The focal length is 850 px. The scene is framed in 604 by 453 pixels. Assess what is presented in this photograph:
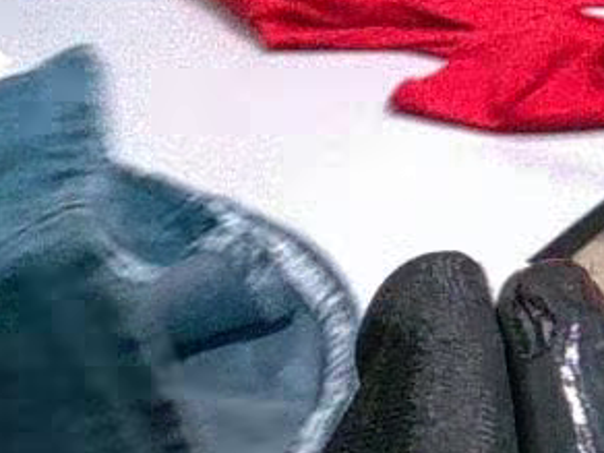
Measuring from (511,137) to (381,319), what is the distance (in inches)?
12.97

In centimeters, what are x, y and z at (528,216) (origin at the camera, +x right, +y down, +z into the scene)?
(9.0, -0.4, 32.8)

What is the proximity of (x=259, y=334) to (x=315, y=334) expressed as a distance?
0.63 inches

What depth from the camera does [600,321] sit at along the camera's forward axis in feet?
0.243

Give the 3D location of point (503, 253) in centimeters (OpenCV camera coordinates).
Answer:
(7.4, 1.0, 30.5)

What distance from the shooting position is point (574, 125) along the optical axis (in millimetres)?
391

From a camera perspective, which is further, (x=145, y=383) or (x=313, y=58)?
(x=313, y=58)

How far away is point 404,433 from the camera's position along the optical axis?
0.203 feet

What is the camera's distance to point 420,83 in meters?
0.430

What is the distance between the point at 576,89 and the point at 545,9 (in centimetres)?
13.1

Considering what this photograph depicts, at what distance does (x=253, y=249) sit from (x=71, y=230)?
97 mm

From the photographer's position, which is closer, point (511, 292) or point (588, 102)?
point (511, 292)

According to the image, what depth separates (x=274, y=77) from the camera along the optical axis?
0.482 m

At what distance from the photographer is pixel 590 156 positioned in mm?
369

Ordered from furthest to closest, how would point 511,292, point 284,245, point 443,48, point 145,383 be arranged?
point 443,48 > point 284,245 > point 145,383 > point 511,292

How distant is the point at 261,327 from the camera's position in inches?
9.38

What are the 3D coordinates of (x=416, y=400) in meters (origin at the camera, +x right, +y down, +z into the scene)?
(0.009, 0.013, 0.065)

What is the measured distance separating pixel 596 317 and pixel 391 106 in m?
0.366

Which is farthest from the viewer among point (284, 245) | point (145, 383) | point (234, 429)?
point (284, 245)

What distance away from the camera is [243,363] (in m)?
0.230

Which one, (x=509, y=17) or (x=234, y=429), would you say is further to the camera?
(x=509, y=17)

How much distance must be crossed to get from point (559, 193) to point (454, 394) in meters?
0.296

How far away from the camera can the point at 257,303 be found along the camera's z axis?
0.777 feet
